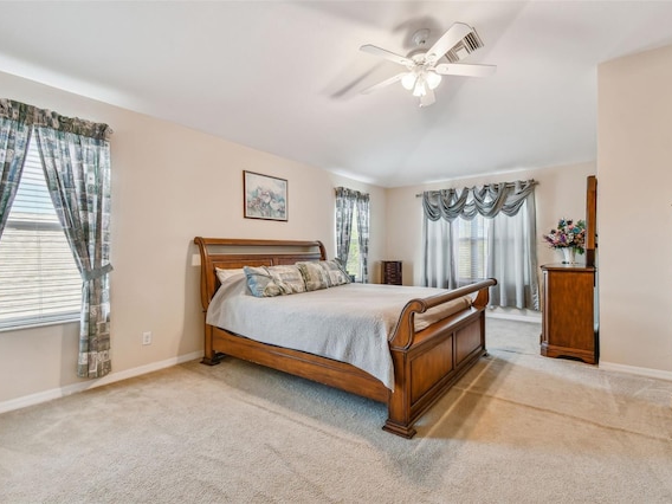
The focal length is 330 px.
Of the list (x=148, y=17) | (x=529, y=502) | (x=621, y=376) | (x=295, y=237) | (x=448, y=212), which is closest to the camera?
(x=529, y=502)

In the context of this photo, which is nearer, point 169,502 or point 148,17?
point 169,502

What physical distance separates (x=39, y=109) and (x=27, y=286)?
136 cm

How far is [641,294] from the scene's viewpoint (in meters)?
2.79

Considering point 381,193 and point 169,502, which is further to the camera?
point 381,193

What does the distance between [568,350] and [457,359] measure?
140 cm

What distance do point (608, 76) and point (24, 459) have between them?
203 inches

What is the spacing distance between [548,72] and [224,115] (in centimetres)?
323

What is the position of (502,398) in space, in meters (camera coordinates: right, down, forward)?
(1.28, 1.12, 2.47)

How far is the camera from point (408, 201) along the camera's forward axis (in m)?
6.31

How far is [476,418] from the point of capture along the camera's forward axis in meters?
2.19

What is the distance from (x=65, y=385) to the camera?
107 inches

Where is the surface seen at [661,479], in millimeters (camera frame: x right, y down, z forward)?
(1599, 1116, 1556)

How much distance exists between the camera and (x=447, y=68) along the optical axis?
234 centimetres

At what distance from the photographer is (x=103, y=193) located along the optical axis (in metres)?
2.85

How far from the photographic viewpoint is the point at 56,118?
2.62 meters

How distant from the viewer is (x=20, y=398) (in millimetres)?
2522

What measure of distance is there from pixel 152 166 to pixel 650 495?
416 cm

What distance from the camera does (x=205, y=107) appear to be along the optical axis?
3275 mm

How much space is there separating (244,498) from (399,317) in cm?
127

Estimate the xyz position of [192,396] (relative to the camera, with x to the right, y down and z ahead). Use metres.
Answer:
(-1.15, 1.16, 2.66)

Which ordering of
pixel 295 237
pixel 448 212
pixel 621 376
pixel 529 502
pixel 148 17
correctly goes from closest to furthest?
1. pixel 529 502
2. pixel 148 17
3. pixel 621 376
4. pixel 295 237
5. pixel 448 212

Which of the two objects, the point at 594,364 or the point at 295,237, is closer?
the point at 594,364
